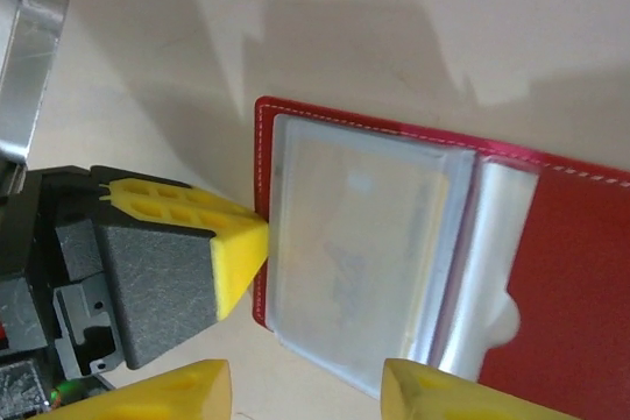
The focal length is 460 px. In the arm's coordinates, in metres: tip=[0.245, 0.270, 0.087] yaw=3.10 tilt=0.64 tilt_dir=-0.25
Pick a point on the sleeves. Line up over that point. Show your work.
Sleeves: at (361, 242)
Going straight down, the gripper lands at: (429, 269)
Error right in the picture ≈ -0.024 m
Error up in the picture ≈ 0.004 m
Picture right, in the arm's axes = (cos(yaw), sin(yaw)) = (cos(3.10), sin(3.10)) = (-0.999, 0.042)
Picture up, in the arm's axes = (-sin(yaw), cos(yaw)) = (-0.042, -0.999)
Move = error right × picture right + error up × picture up = -0.024 × (-0.999, 0.042) + 0.004 × (-0.042, -0.999) = (0.024, -0.005) m
Goal = tip + move = (0.245, 0.270) + (0.024, -0.005) = (0.269, 0.265) m
Length of the move = √(0.024² + (-0.005)²) = 0.025 m
Lined up to begin with (within 0.02 m)? 0.025 ≥ 0.02, so no
